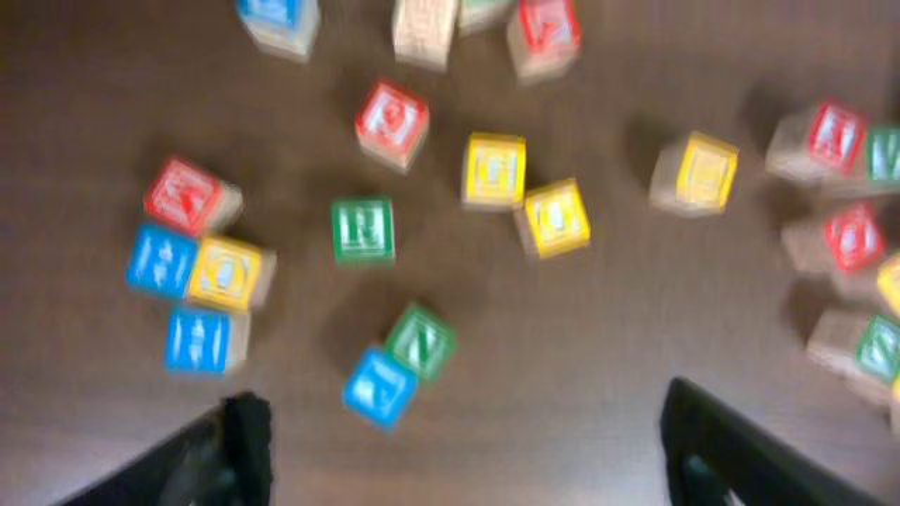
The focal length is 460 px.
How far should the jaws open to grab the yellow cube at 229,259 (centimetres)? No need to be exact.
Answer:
3 centimetres
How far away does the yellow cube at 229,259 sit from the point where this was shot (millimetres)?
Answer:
Its depth is about 234 millimetres.
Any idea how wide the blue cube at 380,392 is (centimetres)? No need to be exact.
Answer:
Approximately 3 centimetres.
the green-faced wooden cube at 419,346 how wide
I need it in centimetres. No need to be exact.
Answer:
Roughly 3 centimetres.
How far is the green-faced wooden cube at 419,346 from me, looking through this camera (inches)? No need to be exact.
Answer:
It's 9 inches away.
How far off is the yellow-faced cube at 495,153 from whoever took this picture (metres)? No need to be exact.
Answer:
0.25 metres from the camera.
